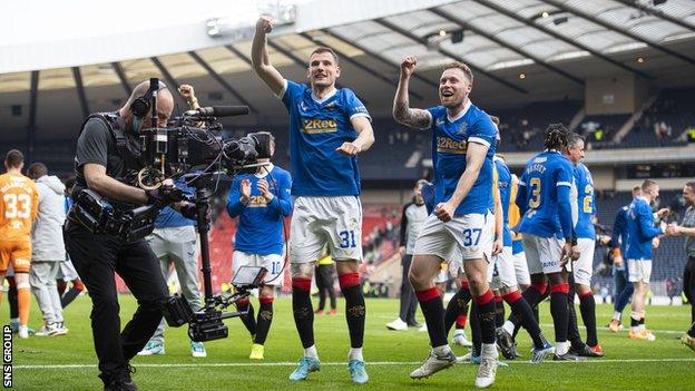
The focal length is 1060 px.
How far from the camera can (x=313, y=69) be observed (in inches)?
330

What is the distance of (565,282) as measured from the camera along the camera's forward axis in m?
10.7

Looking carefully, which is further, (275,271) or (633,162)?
(633,162)

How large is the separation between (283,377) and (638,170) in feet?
139

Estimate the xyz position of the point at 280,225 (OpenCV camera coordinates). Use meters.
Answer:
(-0.72, 0.32, 11.40)

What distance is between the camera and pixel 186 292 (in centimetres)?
1089

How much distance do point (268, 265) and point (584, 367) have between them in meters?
3.68

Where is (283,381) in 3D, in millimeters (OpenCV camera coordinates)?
(-483, 1403, 8023)

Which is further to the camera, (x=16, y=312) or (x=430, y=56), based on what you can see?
(x=430, y=56)

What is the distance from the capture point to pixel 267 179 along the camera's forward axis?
37.8ft

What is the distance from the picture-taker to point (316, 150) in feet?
27.5

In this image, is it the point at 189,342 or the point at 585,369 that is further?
the point at 189,342

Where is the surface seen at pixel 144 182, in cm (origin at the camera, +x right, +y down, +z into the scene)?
(-128, -8, 672)

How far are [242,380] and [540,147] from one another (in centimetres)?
4238

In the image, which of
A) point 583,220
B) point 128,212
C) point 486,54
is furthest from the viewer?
point 486,54

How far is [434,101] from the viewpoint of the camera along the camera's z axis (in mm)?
53969

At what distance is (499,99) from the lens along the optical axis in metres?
53.3

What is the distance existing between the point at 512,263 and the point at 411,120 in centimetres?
323

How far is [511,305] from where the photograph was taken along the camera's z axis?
411 inches

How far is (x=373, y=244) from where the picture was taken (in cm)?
4691

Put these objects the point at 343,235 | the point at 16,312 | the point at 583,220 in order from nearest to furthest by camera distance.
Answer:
the point at 343,235 < the point at 583,220 < the point at 16,312

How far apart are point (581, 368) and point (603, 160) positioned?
39.0 meters

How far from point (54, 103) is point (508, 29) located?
936 inches
